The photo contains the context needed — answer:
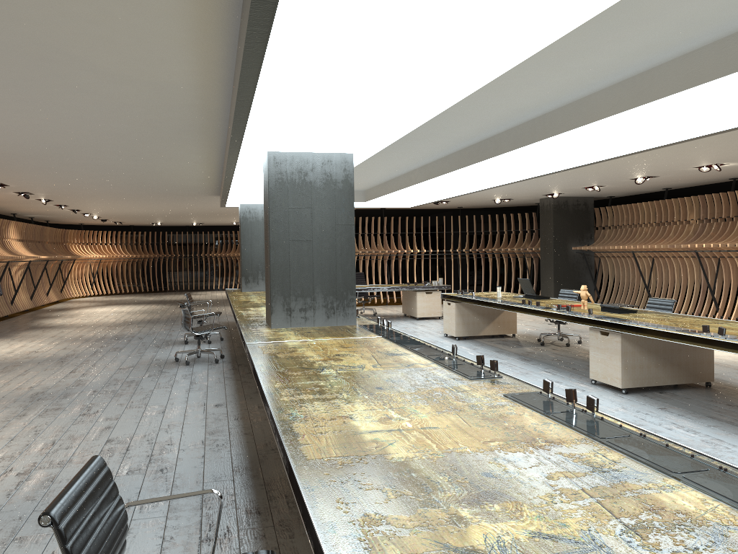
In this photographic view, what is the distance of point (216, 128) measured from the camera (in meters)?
6.48

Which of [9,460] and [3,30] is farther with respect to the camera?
[9,460]

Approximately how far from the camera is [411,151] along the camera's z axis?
806cm

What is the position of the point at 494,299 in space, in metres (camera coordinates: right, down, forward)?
(1.95, 0.51, 9.90)

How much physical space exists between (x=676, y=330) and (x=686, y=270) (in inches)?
322

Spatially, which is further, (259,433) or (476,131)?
(476,131)

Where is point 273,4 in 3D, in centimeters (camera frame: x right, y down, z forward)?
(-40, -109, 267)

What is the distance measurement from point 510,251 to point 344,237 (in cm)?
1159

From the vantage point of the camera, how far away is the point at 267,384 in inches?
146

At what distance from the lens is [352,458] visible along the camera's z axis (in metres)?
2.34

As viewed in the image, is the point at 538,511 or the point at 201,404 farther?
the point at 201,404

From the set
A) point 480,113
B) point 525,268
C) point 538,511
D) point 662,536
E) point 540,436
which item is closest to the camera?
point 662,536

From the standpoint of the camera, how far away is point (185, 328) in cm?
920

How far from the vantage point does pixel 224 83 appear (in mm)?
4767

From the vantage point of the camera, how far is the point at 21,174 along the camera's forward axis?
971 cm

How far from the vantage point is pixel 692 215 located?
42.0ft

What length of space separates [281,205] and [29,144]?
3121mm

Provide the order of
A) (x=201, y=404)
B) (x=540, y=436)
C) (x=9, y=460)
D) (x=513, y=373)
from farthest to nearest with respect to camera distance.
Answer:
1. (x=513, y=373)
2. (x=201, y=404)
3. (x=9, y=460)
4. (x=540, y=436)

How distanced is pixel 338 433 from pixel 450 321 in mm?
8421

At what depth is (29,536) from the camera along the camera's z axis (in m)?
3.44

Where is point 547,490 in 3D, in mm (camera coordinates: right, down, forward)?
(559, 701, 2001)

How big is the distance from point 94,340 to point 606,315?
885 cm

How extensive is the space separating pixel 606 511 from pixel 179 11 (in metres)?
3.05
